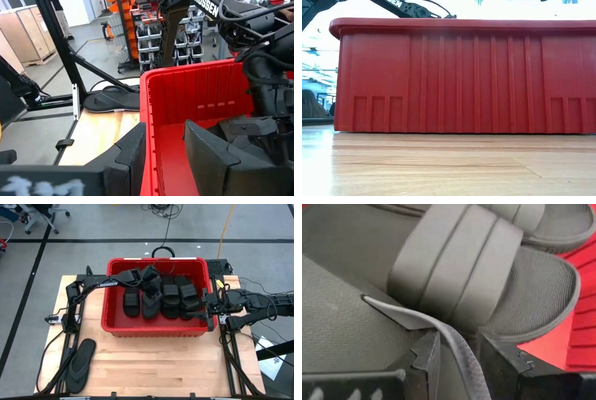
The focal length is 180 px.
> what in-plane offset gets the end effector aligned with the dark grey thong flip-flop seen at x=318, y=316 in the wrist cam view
Left by 8.6 centimetres and up by 0.9 centimetres
